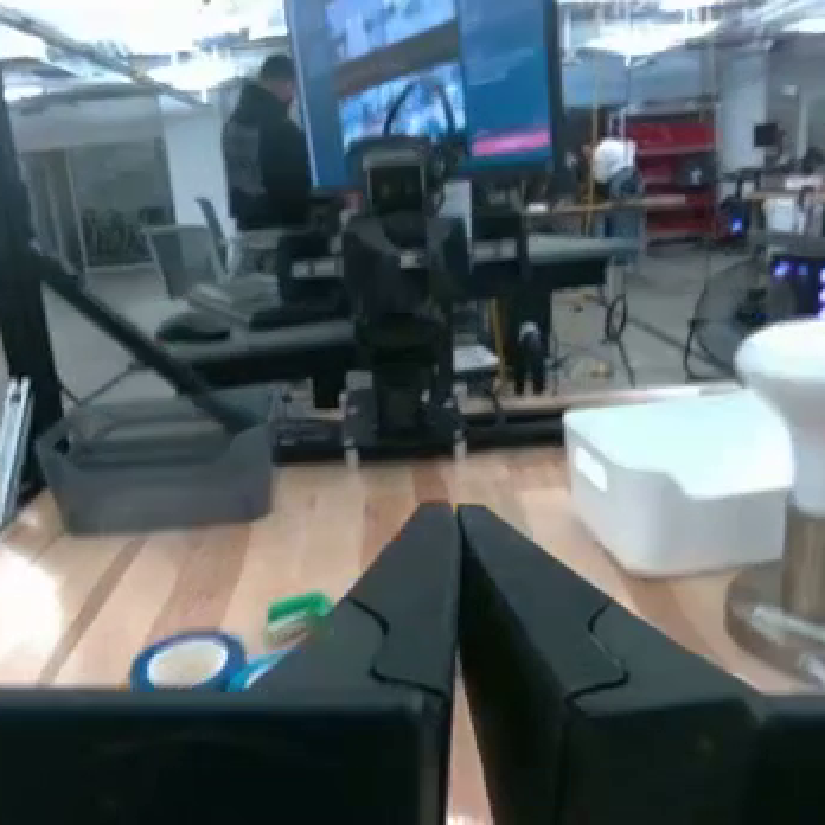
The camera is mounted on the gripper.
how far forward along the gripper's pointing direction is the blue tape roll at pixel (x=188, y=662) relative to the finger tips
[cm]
approx. 24.9 centimeters
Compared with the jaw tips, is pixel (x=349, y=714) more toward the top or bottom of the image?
bottom
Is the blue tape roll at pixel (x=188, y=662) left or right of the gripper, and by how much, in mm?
118 millimeters left
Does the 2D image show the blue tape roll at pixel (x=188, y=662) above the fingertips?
no
